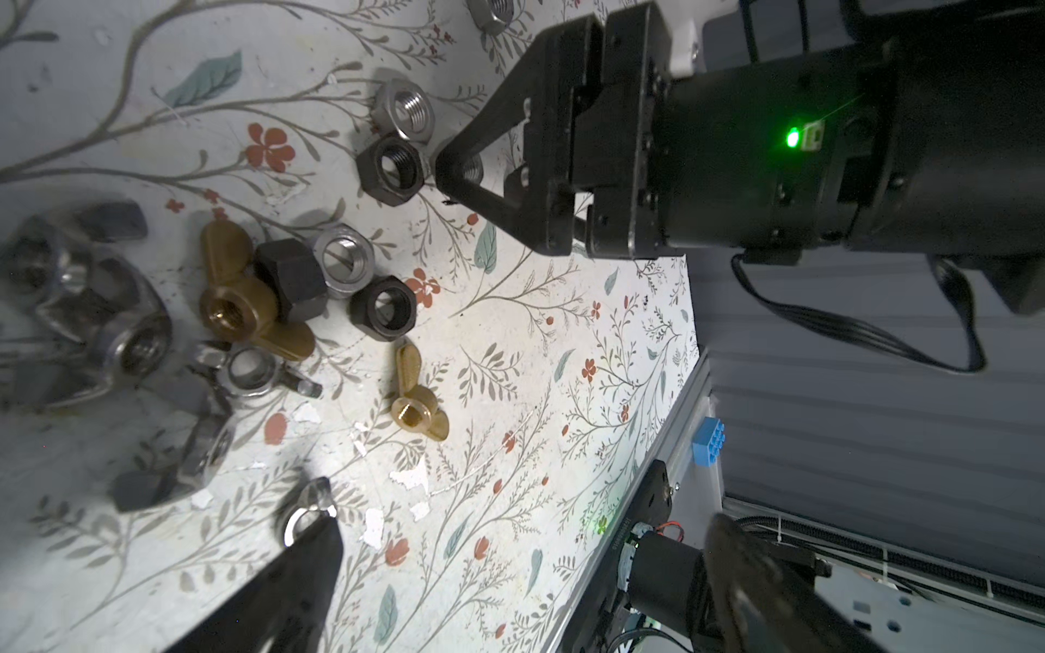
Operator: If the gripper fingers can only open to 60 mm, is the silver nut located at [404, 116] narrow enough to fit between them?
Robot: yes
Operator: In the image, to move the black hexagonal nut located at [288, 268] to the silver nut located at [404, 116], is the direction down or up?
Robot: up
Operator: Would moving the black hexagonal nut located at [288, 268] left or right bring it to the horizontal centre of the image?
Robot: right
